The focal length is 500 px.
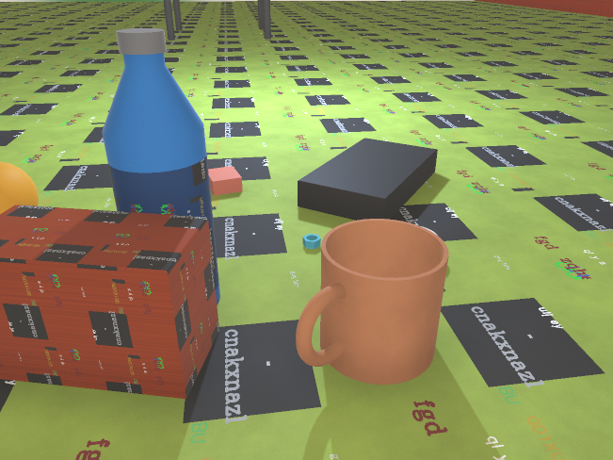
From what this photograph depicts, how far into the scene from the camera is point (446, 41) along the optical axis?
200.2 centimetres

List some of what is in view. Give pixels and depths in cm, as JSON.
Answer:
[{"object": "mug", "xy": [374, 309], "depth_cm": 31.1}, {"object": "block", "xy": [224, 180], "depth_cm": 62.0}, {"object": "nut", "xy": [312, 241], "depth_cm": 49.9}, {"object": "box", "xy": [88, 298], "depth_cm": 30.0}]

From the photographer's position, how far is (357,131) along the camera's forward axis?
2.859ft

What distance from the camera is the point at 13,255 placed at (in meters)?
0.298

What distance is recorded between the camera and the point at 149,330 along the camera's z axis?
11.99 inches

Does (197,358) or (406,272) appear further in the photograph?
(406,272)

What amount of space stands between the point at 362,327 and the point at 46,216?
225 mm

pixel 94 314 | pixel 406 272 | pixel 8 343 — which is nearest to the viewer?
pixel 94 314

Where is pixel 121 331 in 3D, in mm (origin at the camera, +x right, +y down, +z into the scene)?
(-112, 62, 308)

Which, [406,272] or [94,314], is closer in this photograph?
[94,314]

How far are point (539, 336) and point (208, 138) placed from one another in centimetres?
61.4

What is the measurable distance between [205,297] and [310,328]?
8.9cm

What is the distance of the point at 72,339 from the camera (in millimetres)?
317

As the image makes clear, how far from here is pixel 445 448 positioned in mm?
293

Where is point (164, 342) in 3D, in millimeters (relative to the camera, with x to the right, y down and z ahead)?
(-86, 68, 307)

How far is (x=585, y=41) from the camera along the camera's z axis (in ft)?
6.617

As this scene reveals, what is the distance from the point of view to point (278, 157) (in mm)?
749

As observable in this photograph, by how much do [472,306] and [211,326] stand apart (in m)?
0.212
